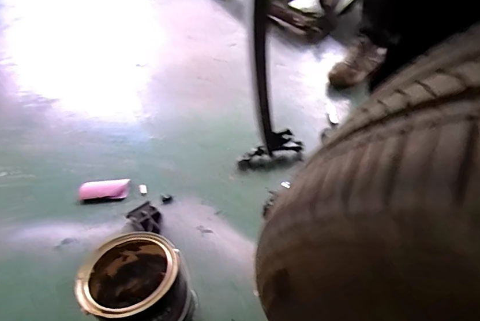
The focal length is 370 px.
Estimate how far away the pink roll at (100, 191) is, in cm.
95.6
